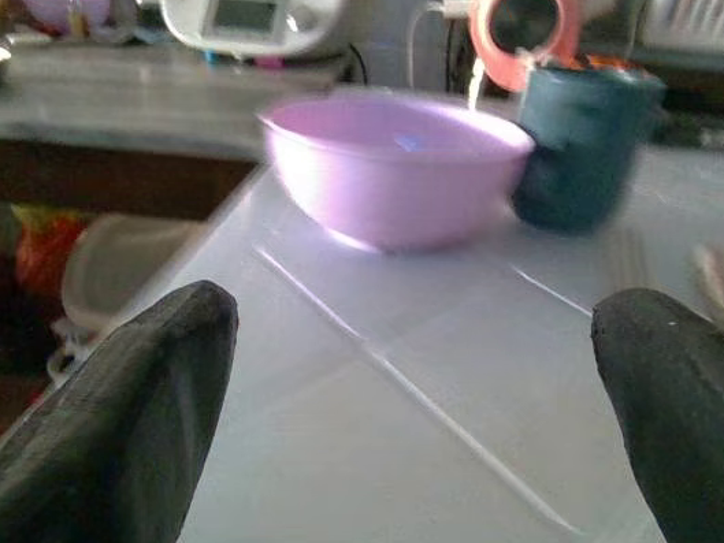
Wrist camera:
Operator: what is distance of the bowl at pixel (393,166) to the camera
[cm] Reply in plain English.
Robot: Measured from the camera, the bowl at pixel (393,166) is 23.6 cm away.
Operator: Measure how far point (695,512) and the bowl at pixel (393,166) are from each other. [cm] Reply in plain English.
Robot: Straight-line distance, point (695,512) to the bowl at pixel (393,166): 18.6 cm.
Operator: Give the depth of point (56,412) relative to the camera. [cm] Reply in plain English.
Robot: Along the camera's viewing axis, point (56,412) is 6.1 cm out.
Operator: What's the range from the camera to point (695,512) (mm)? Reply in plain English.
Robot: The estimated depth of point (695,512) from the camera is 69 mm.
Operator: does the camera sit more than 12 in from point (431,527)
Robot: no
